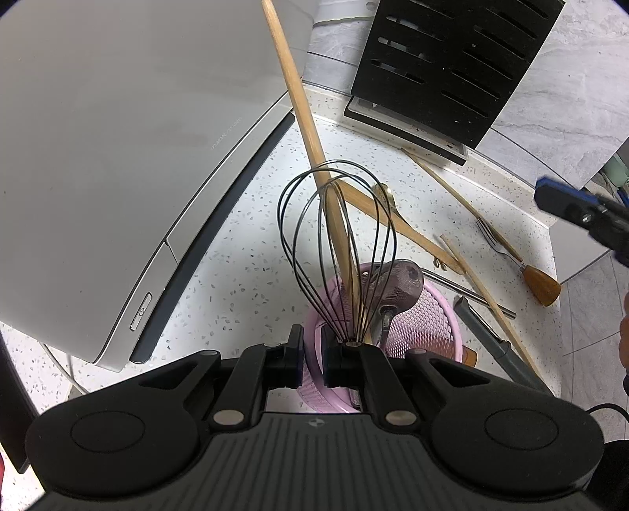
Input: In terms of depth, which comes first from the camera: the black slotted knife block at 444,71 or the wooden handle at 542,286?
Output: the black slotted knife block
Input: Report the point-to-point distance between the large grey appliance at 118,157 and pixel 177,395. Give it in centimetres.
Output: 10.7 cm
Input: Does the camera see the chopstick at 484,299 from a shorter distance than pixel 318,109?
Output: yes
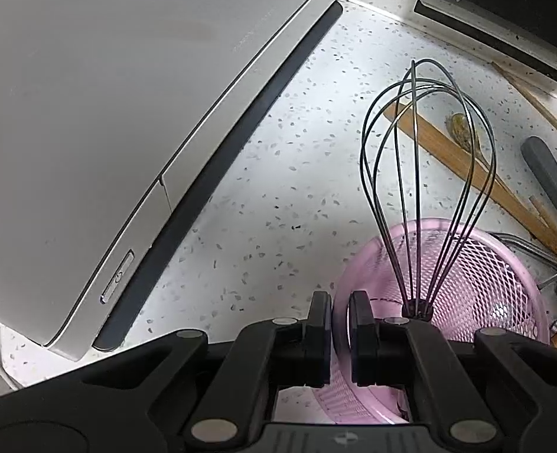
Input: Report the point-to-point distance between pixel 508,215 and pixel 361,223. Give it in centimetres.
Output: 11.3 cm
